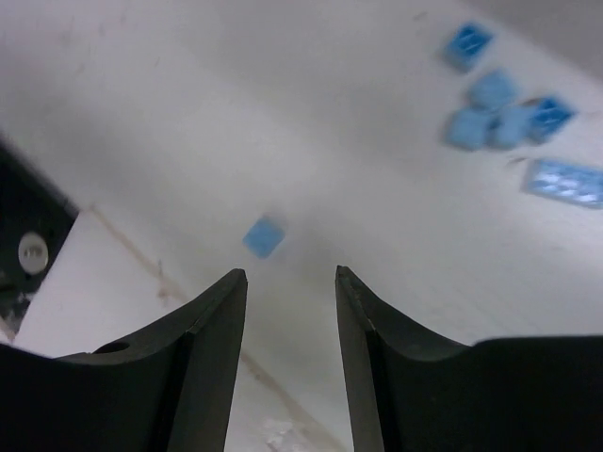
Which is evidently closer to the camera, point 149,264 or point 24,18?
point 149,264

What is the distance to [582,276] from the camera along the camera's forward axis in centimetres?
16.7

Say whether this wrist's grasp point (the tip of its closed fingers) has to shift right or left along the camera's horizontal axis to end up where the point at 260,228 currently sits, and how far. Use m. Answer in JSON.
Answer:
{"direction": "left", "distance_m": 0.020}

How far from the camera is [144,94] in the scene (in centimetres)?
24.4

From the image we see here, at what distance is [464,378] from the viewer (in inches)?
1.40

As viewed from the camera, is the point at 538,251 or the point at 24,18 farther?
the point at 24,18

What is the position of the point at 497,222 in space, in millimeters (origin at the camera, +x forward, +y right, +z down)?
(178, 93, -3)

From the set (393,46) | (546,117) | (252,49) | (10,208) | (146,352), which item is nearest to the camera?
(146,352)

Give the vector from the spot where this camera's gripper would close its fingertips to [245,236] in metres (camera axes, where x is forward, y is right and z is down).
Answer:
(0.070, -0.029, -0.014)

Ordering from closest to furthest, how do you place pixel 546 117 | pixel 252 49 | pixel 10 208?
pixel 546 117, pixel 252 49, pixel 10 208

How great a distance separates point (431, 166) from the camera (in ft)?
0.615

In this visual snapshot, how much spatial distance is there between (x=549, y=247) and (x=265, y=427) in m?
0.181

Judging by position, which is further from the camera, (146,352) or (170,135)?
(170,135)

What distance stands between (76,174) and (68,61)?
8.2cm

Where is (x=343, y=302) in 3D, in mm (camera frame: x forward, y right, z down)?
(105, 11, 21)

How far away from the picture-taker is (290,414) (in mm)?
213

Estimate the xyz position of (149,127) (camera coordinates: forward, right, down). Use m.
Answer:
(0.243, -0.101, -0.067)

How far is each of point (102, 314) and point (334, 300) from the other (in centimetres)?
16.8

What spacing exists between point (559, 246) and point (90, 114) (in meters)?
0.296

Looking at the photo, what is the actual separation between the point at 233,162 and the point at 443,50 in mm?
129

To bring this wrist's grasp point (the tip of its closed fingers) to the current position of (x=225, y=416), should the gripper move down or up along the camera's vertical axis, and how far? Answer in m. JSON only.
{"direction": "down", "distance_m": 0.034}

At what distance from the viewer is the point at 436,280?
187 millimetres

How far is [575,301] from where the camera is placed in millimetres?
168

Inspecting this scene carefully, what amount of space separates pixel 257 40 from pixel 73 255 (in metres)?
0.196

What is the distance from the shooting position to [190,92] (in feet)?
0.764

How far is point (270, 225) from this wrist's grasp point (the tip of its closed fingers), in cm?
7.1

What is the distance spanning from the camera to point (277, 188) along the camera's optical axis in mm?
215
